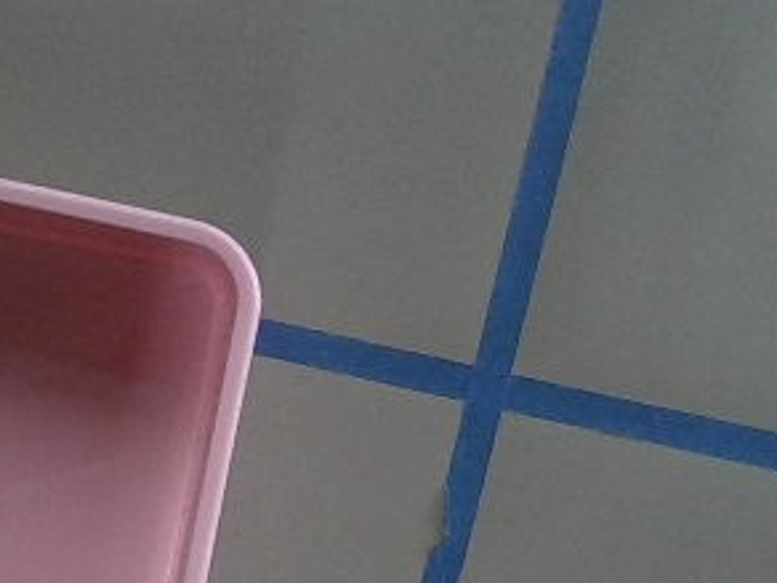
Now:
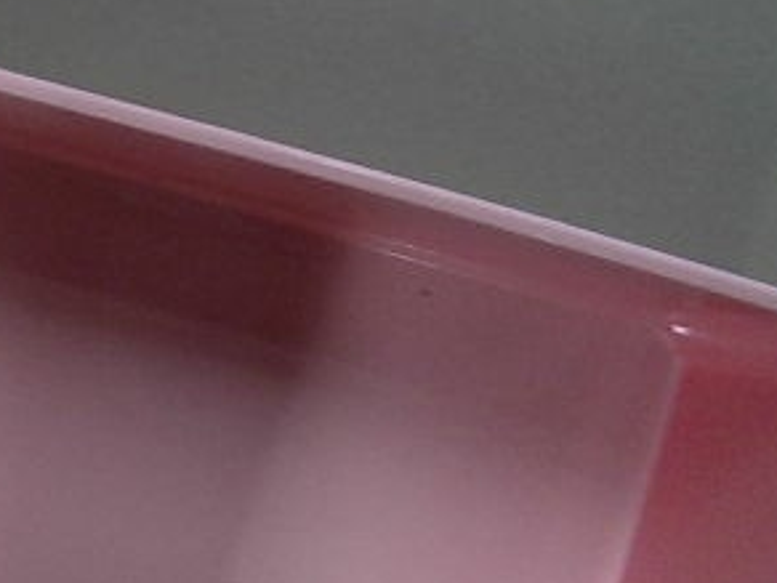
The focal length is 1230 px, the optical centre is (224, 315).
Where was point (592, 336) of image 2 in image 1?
[136, 282]
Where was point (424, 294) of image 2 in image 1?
out of view
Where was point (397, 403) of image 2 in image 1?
out of view
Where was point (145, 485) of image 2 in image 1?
out of view
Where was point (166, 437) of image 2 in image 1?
out of view
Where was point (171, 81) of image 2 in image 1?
out of view
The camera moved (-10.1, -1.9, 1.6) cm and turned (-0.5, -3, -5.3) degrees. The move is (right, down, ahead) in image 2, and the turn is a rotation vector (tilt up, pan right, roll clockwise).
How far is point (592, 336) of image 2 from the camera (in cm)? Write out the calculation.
Match in image 1: (136, 282)
Lens distortion: small
Corrected for the turn = (136, 282) rotated by (0.5, 3, 5.3) degrees = (204, 266)
Disparity in x = 204 - 592 = -388 px
Pixels from centre = 204 - 224 = -20 px
Depth = (focal length * move right - pixels from centre * move ahead) / disparity = (1230 * (-10.1) - (-20) * 1.6) / (-388) = (-12423 - (-32)) / (-388) = -12391 / (-388) = 31.9 cm
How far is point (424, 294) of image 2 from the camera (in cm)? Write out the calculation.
Match in image 1: out of view, so can't triangulate
Depth by eye ~ 32.3 cm
